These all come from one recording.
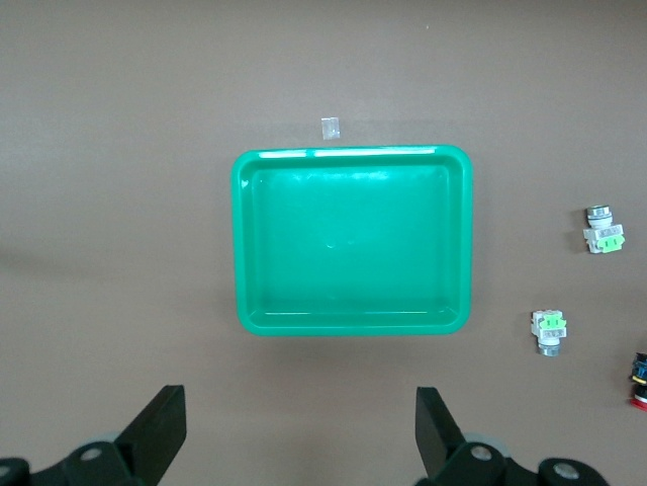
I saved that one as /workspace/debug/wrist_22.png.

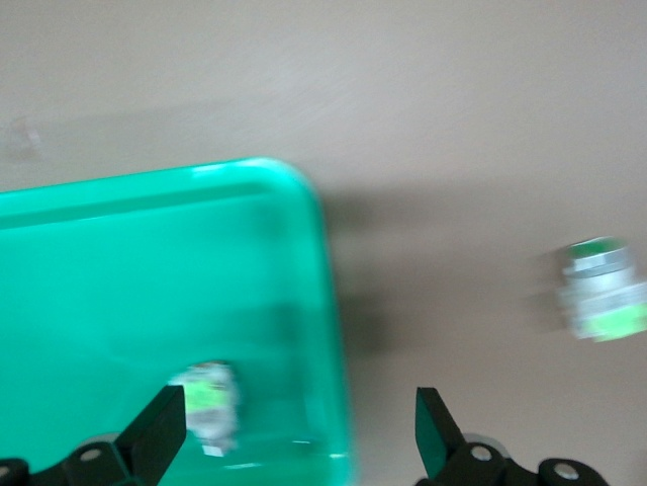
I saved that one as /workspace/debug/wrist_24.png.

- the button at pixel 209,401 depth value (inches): 11.0
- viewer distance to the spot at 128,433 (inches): 4.5
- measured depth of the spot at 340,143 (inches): 10.2
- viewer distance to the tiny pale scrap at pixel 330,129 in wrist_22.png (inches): 22.0
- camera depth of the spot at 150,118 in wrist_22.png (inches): 22.3
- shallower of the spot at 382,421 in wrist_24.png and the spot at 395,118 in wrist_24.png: spot at 395,118 in wrist_24.png
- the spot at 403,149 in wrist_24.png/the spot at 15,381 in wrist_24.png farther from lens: spot at 15,381 in wrist_24.png
